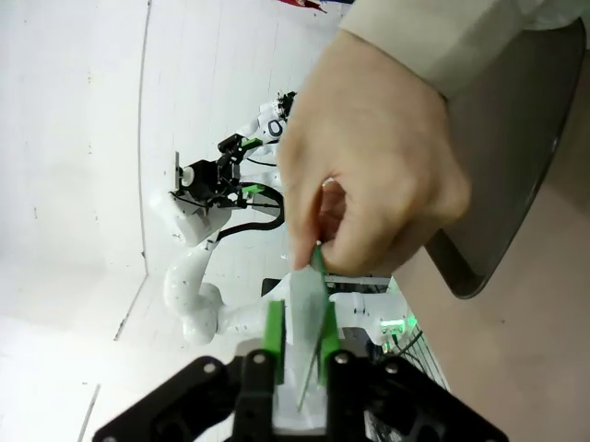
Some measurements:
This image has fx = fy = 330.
| depth of the spot at pixel <121, 70> (m) | 2.45 |
| the spot at pixel <156, 163> camera distance (m) | 2.94 |
| the spot at pixel <105, 284> rearward offset from the spot at pixel <17, 323> (m) | 0.83 |
